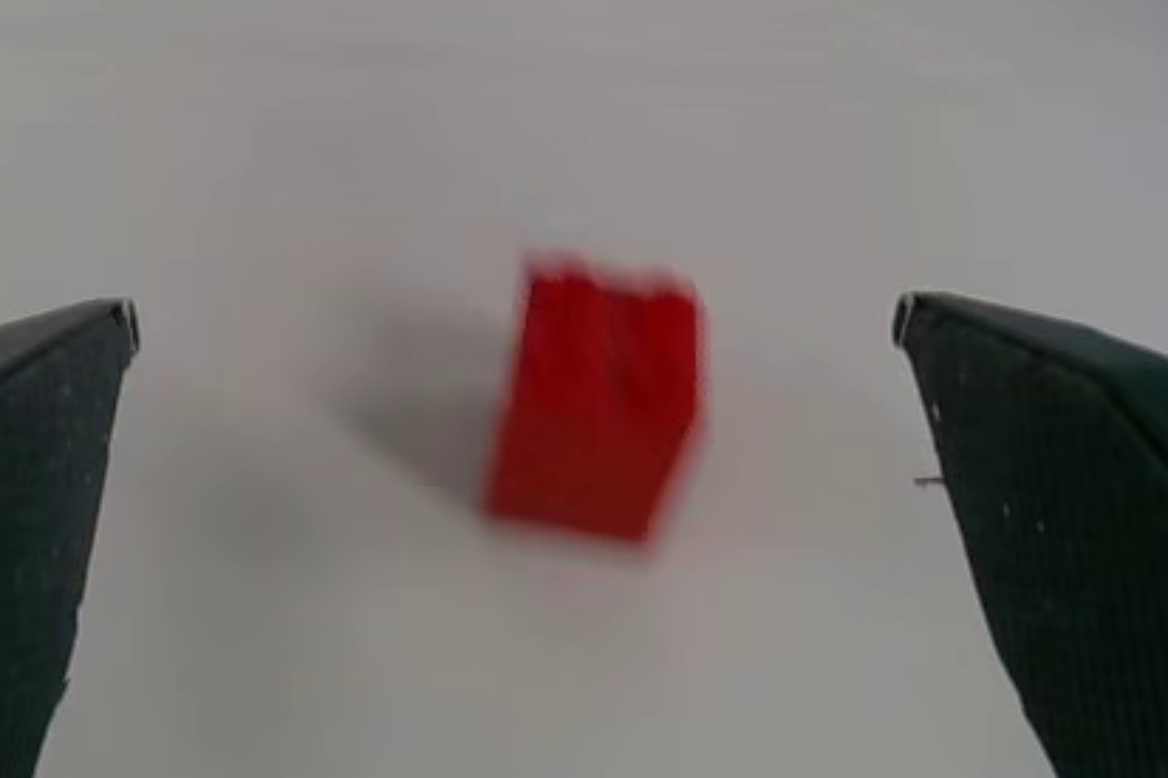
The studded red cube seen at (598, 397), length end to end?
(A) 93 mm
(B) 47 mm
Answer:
B
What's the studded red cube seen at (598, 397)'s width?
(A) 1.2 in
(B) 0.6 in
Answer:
A
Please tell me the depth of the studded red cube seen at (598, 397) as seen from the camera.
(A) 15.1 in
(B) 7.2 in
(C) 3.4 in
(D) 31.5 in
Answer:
B
